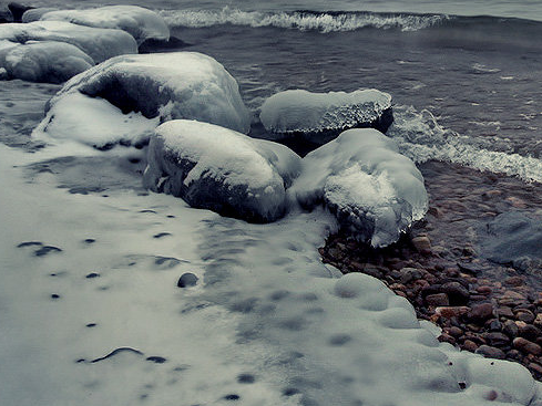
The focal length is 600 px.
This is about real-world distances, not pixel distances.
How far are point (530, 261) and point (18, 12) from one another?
998 centimetres

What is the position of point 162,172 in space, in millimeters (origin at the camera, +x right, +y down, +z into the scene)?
(-589, -180, 3531)

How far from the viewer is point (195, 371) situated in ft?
6.58

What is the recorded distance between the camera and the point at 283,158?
382 centimetres

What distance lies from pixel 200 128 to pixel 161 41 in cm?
592

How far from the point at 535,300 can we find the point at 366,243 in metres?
0.95

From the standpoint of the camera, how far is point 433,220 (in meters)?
3.69

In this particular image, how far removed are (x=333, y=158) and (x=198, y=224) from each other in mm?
1155

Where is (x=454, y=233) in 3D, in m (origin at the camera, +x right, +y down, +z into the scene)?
(1.11, 0.19, 3.50)

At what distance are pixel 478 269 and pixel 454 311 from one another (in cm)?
47

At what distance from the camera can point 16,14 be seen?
10530 millimetres

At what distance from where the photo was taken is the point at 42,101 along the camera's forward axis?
5067 mm

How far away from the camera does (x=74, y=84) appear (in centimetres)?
480

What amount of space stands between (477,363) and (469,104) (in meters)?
4.38

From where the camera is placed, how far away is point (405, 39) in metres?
9.52

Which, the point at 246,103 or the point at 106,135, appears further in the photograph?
the point at 246,103

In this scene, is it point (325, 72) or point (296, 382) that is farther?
point (325, 72)

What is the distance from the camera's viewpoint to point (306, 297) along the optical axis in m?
2.48

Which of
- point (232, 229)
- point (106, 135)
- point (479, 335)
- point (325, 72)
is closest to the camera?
point (479, 335)

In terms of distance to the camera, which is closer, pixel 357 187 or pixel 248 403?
pixel 248 403

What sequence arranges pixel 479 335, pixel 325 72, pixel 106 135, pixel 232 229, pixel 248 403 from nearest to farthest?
pixel 248 403 < pixel 479 335 < pixel 232 229 < pixel 106 135 < pixel 325 72

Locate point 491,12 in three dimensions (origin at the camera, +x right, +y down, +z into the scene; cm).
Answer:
(451, -393, 1158)

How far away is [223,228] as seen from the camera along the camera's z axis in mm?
3067
